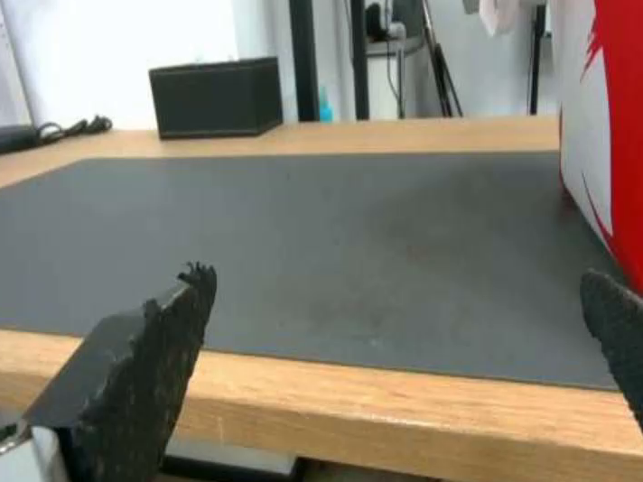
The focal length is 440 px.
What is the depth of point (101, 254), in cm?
39.9
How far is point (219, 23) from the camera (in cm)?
87.0
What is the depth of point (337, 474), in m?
1.235
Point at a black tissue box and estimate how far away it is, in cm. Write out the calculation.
Position in the image: (205, 99)
Opposite edges: (154, 106), (279, 94)
Apparent size = √((279 − 154)² + (106 − 94)²) = 126 px
True size ≈ 22.7 cm
Distance = focal length × true size ÷ apparent size = 440 × 22.7 ÷ 126 = 79.3 cm
